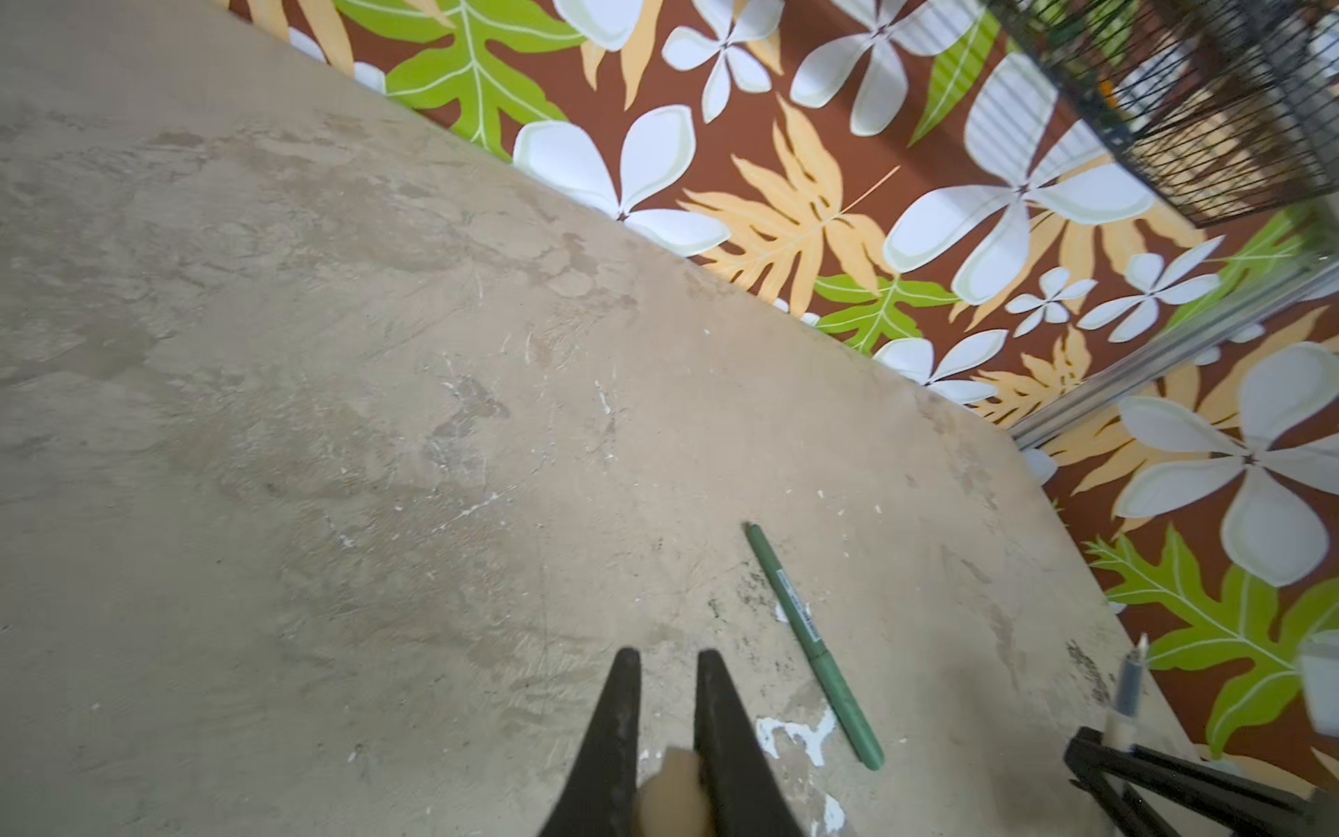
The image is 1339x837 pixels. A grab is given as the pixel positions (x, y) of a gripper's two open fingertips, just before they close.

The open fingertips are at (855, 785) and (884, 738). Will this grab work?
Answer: No

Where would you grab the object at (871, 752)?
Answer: [[767, 617], [803, 592]]

